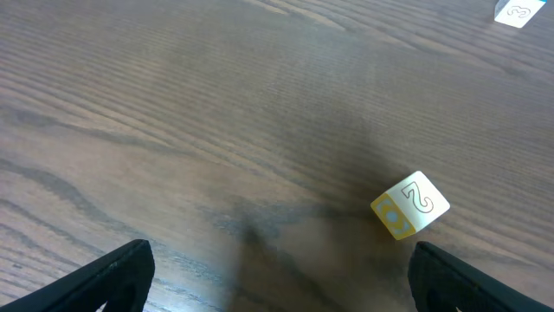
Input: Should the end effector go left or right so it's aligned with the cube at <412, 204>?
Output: Right
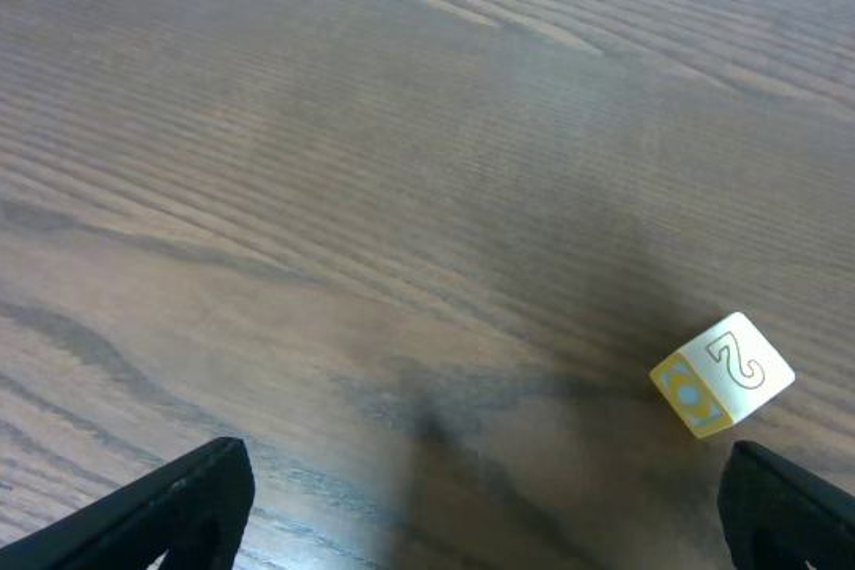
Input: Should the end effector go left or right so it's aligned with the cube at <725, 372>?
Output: Right
